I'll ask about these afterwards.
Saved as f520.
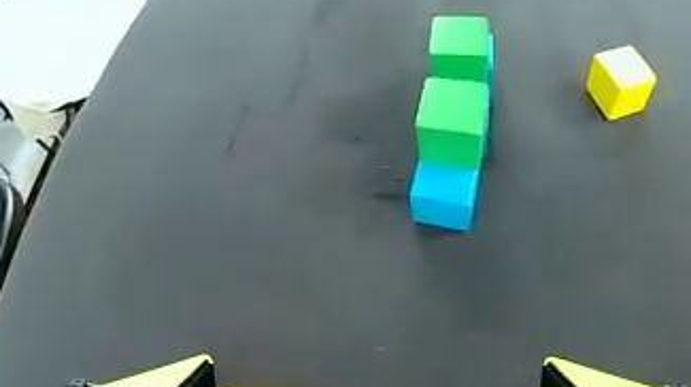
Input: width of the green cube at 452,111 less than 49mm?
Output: yes
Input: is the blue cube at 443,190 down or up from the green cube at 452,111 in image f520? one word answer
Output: down
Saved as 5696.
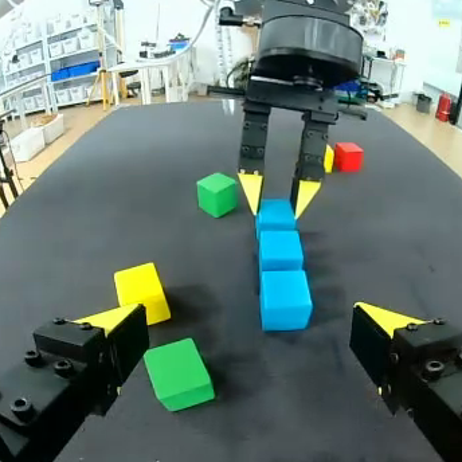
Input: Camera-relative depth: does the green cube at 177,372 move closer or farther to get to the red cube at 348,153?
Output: farther
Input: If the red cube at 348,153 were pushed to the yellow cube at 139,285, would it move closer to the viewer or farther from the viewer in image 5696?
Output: closer
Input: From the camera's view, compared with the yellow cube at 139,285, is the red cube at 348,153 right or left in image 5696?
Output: right
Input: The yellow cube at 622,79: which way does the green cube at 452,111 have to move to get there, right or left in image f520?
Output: right
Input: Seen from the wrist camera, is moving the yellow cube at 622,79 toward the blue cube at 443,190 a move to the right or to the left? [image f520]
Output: left
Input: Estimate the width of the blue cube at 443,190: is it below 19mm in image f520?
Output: no
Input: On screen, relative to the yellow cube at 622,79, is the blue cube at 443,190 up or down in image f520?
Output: down
